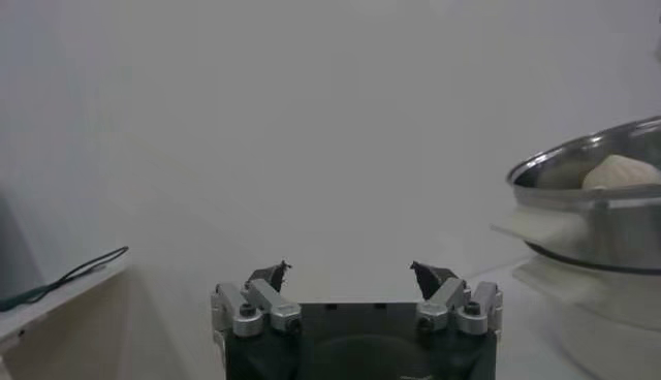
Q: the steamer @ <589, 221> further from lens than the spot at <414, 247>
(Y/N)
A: N
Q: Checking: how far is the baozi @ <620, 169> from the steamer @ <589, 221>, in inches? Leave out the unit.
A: 6.8
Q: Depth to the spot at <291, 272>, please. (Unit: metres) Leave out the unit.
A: 0.679
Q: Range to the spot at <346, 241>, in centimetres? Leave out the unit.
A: 67.0
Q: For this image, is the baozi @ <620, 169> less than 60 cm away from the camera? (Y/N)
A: Y
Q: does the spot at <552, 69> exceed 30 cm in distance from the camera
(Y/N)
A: Y
